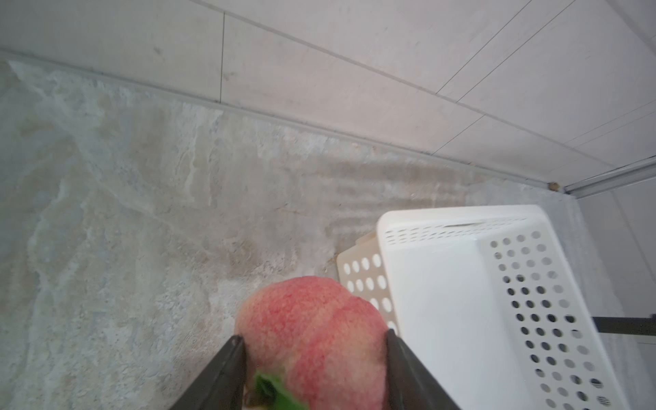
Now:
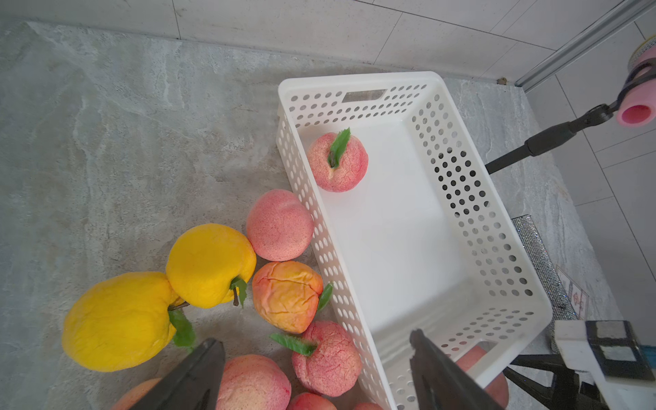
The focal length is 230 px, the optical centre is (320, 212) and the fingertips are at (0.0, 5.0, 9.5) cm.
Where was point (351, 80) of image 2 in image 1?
[458, 216]
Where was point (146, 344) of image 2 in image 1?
out of view
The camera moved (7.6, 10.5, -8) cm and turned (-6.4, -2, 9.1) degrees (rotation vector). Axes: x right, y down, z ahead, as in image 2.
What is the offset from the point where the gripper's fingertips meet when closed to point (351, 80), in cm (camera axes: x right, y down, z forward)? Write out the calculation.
Match in image 1: (458, 216)
Lens distortion: small
With the camera's turn undone = (458, 216) rotated by (6.4, 2, -9.1) degrees = (467, 167)
Shift in x = 467 − 351 = 116 px
Pixels from centre = 467 − 320 = 147 px
Depth = (focal length × move right − pixels from centre × move ahead) ÷ shift = (230 × 7.6 − 147 × (-8)) ÷ 116 = (1748 − (-1176)) ÷ 116 = 2924 ÷ 116 = 25.2 cm
Right of the camera ≈ 3.4 cm
Down from the camera ≈ -13.5 cm
From the fingertips = (right, down, depth) − fingertips = (3.4, -13.5, 25.2) − (0.0, 5.0, 9.5) = (3.4, -18.5, 15.7) cm
If I closed now, would that point be between the fingertips? no
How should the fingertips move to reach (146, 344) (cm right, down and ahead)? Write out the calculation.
Match in image 1: out of view, so can't triangulate
Depth by eye ≈ 16.4 cm
Right of the camera ≈ -12.5 cm
Down from the camera ≈ 8.9 cm
From the fingertips = (right, down, depth) − fingertips = (-12.5, 8.9, 16.4) − (0.0, 5.0, 9.5) = (-12.5, 3.9, 6.9) cm
If I closed now, would that point be between the fingertips? no
